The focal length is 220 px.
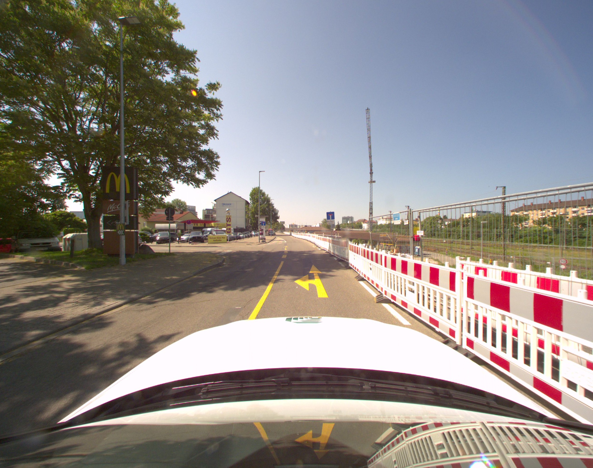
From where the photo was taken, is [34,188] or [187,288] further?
[34,188]

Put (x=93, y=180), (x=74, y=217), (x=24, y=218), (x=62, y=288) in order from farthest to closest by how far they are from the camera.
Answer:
1. (x=74, y=217)
2. (x=24, y=218)
3. (x=93, y=180)
4. (x=62, y=288)

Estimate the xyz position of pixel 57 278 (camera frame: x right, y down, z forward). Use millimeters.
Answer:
(-7678, 1426, 6999)

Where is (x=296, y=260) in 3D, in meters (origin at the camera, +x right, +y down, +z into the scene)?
(-0.21, 1.47, 11.71)

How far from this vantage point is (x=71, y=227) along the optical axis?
4497cm

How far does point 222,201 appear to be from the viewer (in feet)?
255

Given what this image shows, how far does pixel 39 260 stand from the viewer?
10.1 meters

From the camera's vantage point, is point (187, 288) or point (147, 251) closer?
point (187, 288)

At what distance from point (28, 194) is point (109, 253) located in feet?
37.6

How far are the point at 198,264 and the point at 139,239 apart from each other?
12.0 ft

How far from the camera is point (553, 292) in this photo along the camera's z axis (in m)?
14.4

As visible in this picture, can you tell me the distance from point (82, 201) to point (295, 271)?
36.7ft

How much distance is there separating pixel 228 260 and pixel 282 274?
5750 millimetres

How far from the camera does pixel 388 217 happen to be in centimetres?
629

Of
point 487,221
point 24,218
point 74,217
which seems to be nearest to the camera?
point 24,218

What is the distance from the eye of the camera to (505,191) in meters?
42.6

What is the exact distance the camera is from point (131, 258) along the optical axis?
10684mm

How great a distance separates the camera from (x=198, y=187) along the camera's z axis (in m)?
17.1

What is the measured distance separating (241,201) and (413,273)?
7889 centimetres

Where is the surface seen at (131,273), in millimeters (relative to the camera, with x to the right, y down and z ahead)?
(-6062, 1434, 7957)

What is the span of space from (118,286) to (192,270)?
281 centimetres

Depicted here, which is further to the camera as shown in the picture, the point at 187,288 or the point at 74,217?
the point at 74,217

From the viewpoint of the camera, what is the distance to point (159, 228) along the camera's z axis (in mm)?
52885
